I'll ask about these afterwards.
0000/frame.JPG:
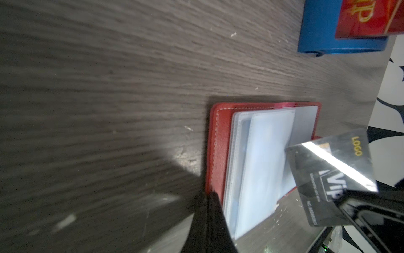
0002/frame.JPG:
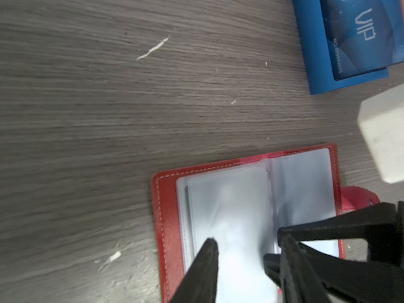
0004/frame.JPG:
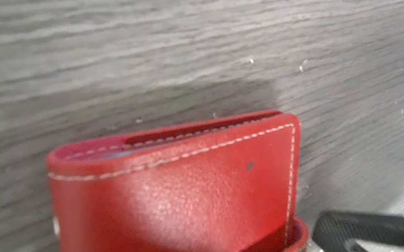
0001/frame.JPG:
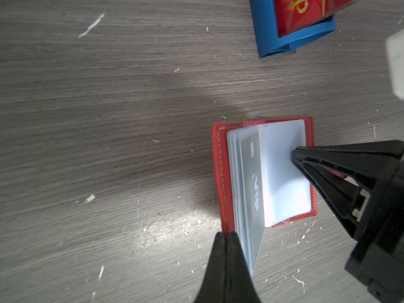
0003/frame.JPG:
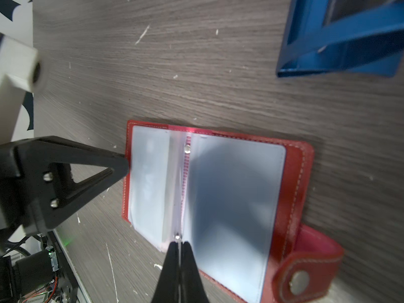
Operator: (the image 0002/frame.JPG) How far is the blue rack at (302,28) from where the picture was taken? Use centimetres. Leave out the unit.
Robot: 16
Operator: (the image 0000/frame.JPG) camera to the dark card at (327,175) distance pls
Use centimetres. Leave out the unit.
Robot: 12
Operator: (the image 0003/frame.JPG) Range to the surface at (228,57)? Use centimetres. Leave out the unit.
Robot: 11
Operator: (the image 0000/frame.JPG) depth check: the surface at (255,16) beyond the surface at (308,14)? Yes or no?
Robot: No.
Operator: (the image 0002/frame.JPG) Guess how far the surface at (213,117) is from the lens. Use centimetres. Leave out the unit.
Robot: 15
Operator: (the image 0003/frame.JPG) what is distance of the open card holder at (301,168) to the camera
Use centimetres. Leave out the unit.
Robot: 9
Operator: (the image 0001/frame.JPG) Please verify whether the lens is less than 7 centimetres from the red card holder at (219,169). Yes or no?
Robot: No.
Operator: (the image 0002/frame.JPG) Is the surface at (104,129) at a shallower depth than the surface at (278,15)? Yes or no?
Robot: Yes.
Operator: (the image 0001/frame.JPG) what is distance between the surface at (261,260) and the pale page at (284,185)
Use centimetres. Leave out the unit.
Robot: 8
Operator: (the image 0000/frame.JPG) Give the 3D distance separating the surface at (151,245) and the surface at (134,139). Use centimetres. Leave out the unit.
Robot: 6
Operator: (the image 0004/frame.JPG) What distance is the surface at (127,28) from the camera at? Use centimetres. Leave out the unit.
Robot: 8
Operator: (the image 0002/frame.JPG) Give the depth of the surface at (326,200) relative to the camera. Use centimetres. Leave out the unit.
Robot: 18
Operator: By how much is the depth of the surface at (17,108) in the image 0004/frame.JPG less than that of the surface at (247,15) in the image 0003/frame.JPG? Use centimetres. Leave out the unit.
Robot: 3
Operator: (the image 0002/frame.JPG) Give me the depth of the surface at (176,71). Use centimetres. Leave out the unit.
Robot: 14
